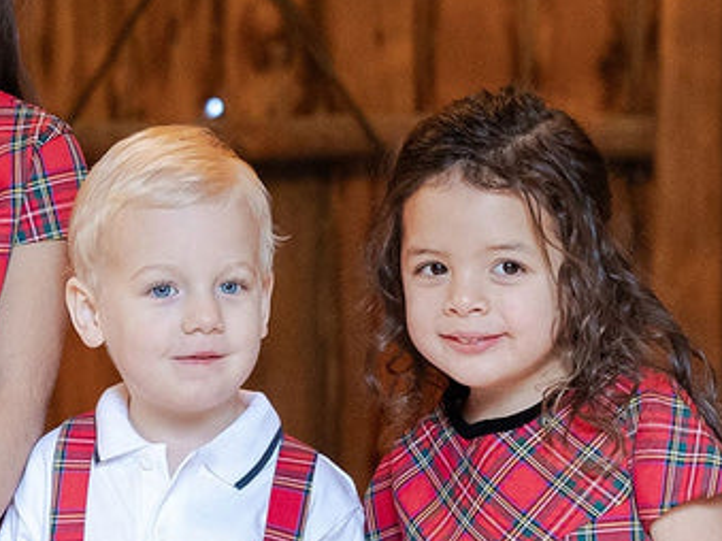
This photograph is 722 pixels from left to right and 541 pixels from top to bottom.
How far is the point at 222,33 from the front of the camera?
6946mm

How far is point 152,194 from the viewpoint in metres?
1.75

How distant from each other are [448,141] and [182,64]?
515 centimetres

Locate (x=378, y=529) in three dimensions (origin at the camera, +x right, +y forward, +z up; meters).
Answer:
(0.01, 2.01, -0.21)

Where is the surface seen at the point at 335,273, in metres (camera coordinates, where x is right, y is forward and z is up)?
(-0.07, 6.91, -0.01)

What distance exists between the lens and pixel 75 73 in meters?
7.11

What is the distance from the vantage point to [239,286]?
1766mm

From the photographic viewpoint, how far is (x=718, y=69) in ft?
20.2

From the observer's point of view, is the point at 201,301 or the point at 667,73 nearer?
the point at 201,301

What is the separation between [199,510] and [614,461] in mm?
335

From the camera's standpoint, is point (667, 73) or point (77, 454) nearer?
point (77, 454)

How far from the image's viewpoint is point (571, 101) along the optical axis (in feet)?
21.7

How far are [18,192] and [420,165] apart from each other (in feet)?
1.05

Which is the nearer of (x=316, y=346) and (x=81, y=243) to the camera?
(x=81, y=243)

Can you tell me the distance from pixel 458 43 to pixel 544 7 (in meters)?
0.26

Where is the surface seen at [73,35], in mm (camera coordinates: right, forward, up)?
(-844, 7108, 691)

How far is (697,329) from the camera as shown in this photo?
20.1 ft

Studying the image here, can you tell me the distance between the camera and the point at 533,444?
1.91 metres

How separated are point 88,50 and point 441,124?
5.27 meters

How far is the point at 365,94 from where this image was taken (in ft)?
22.4

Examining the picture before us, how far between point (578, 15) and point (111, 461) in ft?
16.1
